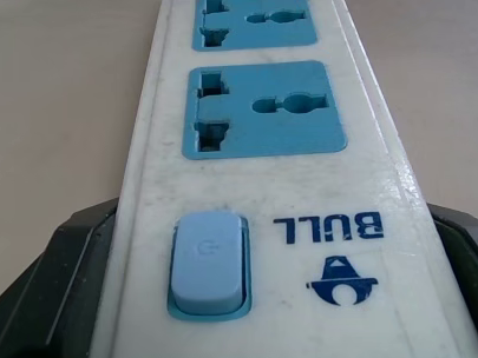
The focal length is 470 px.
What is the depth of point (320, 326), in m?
0.065
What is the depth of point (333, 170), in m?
0.087
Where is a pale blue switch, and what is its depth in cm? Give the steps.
Position in the image: (208, 264)
Endpoints: (172, 263), (243, 263)
Size in pixels = 243 - 172 = 71 px
True size ~ 1.1 cm
Distance = focal length * true size / size in pixels = 470 * 1.1 / 71 = 7.3 cm
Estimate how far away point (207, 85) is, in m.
0.114
